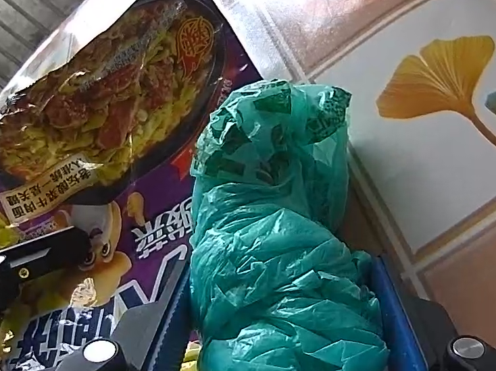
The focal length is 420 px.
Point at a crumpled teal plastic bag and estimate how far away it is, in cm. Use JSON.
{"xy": [284, 240], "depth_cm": 9.6}
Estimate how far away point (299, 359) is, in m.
0.08
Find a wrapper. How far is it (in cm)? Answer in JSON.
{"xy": [102, 112], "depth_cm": 20.4}
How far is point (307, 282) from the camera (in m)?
0.09
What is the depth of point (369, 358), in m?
0.08
